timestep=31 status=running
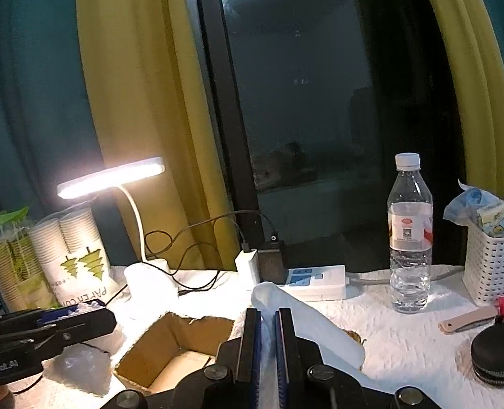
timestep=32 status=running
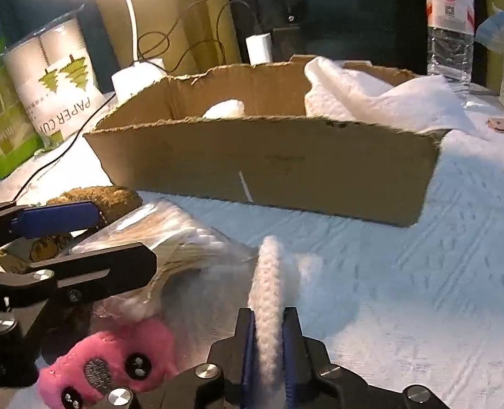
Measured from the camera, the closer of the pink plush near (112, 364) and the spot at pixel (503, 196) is the pink plush near (112, 364).
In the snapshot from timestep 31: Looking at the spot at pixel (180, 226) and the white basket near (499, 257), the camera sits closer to the white basket near (499, 257).
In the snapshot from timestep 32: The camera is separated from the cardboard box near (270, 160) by 16.0 cm.
